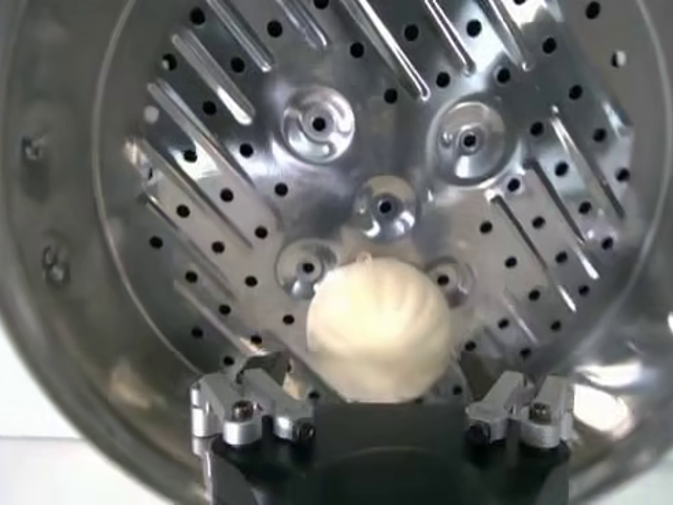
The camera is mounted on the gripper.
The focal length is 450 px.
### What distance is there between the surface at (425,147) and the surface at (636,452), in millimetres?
167 millimetres

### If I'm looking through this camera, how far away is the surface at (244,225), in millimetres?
229 millimetres

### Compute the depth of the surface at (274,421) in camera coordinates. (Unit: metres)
0.151 metres

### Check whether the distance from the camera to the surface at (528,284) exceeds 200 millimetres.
yes

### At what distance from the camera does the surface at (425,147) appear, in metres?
0.213 metres

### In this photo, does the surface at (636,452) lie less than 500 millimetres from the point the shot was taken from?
yes

